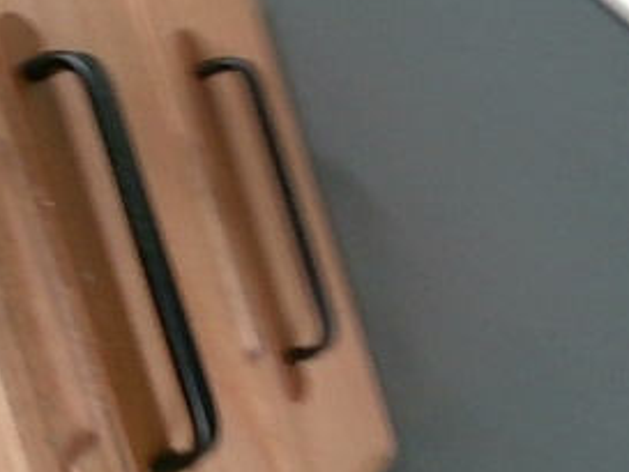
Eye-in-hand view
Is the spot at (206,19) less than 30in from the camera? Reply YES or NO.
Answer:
YES
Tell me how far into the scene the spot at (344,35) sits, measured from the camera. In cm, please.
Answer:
Around 56.8cm
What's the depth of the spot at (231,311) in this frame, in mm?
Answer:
Around 419mm
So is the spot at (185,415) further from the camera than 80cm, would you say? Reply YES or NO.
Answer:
NO
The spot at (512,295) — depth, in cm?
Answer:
Around 55.7cm
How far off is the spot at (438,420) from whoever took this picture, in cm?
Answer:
Around 58.5cm
